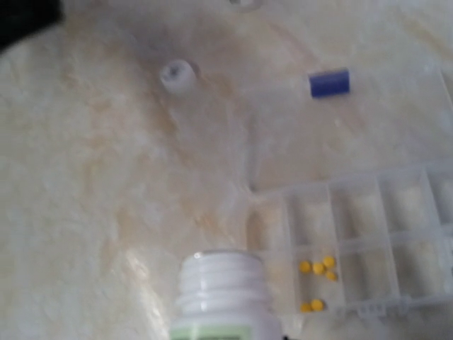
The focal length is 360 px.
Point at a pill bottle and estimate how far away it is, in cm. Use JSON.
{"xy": [224, 300], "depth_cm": 7.9}
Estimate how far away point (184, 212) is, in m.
0.224
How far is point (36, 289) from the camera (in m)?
0.234
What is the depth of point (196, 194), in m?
0.228
